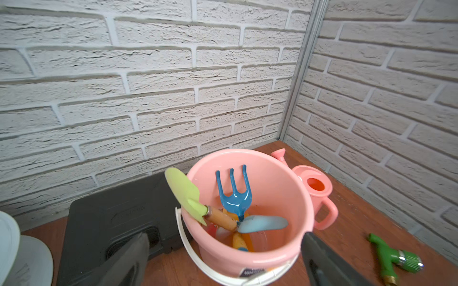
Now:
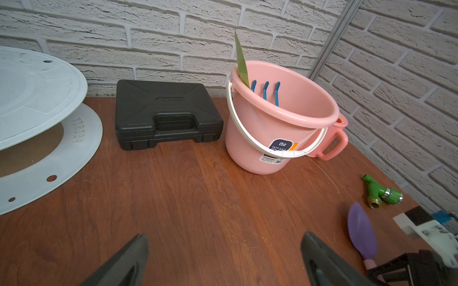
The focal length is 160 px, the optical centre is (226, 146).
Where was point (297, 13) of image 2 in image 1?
[253, 74]
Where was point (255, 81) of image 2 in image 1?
[217, 171]
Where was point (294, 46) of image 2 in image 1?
[260, 99]
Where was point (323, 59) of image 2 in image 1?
[293, 101]
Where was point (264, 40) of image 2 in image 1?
[227, 106]
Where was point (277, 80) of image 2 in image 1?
[242, 163]
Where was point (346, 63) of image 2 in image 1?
[316, 103]
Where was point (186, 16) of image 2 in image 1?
[137, 115]
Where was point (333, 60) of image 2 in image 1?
[303, 101]
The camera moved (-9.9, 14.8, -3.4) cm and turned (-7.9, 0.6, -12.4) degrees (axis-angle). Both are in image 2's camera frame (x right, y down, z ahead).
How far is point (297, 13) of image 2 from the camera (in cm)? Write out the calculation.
In image 1: (253, 74)
Lens distortion: small, but non-square pixels can throw off triangulation
Depth by eye ~ 54.9 cm
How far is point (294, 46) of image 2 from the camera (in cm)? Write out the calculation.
In image 1: (260, 99)
Lens distortion: small, but non-square pixels can throw off triangulation
Depth by eye ~ 63.4 cm
